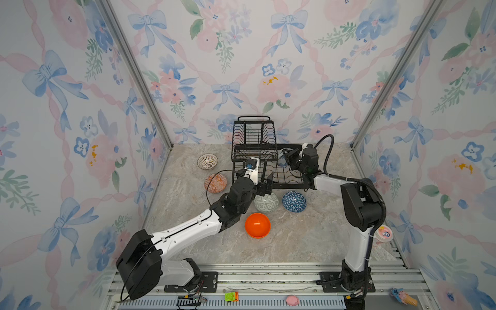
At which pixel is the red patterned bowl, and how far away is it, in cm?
(215, 183), 103.2 cm
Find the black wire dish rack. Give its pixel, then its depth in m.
(255, 137), 0.986 m
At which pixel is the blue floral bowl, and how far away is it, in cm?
(282, 159), 97.4 cm
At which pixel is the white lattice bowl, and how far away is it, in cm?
(208, 161), 111.6 cm
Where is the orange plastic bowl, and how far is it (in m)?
(257, 225), 0.870 m
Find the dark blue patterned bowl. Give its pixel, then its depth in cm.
(294, 202), 96.3 cm
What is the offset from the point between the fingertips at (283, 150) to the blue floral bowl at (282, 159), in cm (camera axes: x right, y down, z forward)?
-0.7, 4.4, -1.0
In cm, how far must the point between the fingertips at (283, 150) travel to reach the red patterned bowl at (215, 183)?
39.8
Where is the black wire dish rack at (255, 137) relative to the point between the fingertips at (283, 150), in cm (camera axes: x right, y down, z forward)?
-14.2, -6.5, 0.2
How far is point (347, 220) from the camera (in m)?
0.586
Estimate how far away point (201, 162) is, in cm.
109.9
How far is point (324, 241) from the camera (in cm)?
85.8
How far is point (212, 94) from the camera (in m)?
0.995
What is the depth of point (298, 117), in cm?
110.3
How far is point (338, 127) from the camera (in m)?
1.155
